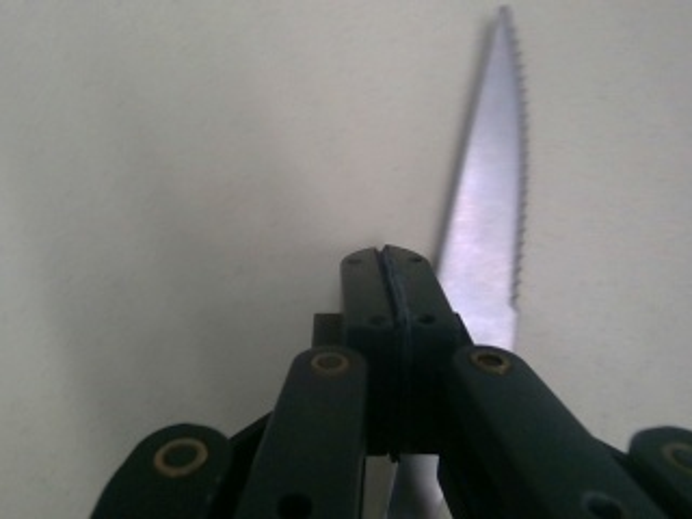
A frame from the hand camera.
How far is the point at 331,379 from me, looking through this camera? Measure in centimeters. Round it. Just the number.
7
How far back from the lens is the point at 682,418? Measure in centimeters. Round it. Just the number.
11
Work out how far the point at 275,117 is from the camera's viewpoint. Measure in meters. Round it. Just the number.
0.12
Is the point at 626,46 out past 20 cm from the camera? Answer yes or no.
No.
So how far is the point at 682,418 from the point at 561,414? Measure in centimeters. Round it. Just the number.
7
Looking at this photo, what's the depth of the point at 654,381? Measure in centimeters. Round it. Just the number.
11
